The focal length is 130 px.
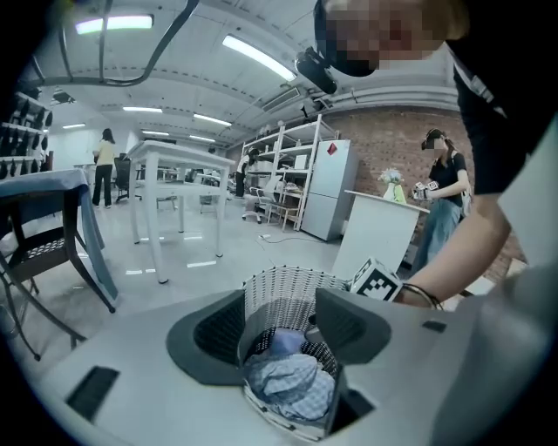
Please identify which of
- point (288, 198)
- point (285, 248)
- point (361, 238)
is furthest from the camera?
point (288, 198)

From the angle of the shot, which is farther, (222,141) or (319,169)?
(222,141)

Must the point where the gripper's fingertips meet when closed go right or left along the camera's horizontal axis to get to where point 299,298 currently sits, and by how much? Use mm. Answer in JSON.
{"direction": "right", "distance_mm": 59}

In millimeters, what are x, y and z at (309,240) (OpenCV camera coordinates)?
(409, 235, 1892)

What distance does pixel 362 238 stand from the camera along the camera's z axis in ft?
2.96

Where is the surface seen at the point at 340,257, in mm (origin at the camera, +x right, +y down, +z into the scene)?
(515, 284, 1068)

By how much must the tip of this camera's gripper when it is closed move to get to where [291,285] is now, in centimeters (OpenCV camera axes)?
(2.9, 15.8, 32.3)

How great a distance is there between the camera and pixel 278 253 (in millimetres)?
1354

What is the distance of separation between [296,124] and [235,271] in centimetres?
372.8

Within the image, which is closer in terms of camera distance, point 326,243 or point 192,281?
point 192,281

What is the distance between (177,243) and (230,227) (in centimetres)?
79.2

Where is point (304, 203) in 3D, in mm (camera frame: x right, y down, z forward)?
(395, -361, 2163)

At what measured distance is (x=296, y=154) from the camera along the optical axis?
253.0 centimetres

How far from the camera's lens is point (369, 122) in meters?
1.72

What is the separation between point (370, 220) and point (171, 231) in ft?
6.57

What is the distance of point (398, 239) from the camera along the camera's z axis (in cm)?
69.7

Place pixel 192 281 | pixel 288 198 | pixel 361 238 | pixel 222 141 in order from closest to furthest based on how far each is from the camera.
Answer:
pixel 192 281 < pixel 361 238 < pixel 288 198 < pixel 222 141

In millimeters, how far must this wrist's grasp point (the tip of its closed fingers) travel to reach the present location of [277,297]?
382

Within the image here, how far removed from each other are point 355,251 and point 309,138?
102.18 inches

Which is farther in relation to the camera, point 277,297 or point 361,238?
point 361,238

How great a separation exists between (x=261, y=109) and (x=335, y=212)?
129.25 inches

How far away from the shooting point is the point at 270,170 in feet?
9.55

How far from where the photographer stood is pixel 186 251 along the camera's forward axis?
101.6 centimetres

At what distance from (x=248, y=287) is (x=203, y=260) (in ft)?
2.81

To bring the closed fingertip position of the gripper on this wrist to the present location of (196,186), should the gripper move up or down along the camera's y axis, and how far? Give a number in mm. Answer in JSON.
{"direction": "up", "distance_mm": 300}

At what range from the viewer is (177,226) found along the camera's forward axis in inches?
56.69

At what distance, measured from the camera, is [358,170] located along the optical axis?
6.613 ft
